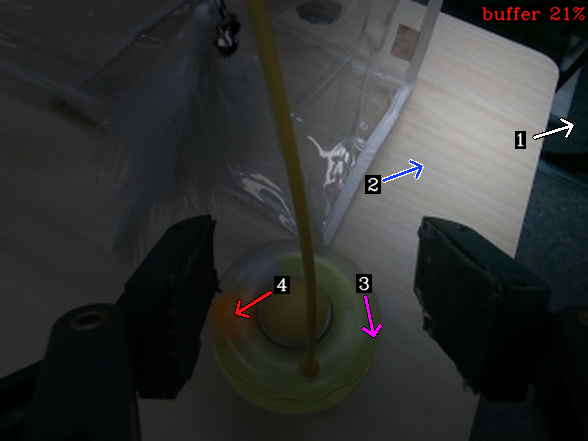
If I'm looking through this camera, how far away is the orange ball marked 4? 193 millimeters
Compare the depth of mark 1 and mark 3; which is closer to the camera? Mark 3
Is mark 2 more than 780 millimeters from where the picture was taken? No
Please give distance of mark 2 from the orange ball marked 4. 208 millimeters
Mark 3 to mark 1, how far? 1458 millimeters
